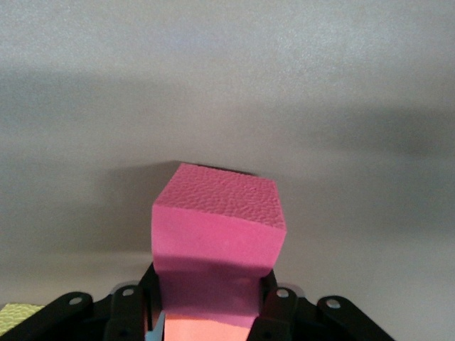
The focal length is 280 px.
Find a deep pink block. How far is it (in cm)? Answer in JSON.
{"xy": [218, 226], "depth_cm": 11.9}
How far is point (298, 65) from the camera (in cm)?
16.9
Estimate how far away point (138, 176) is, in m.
0.183
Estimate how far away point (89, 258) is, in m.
0.200
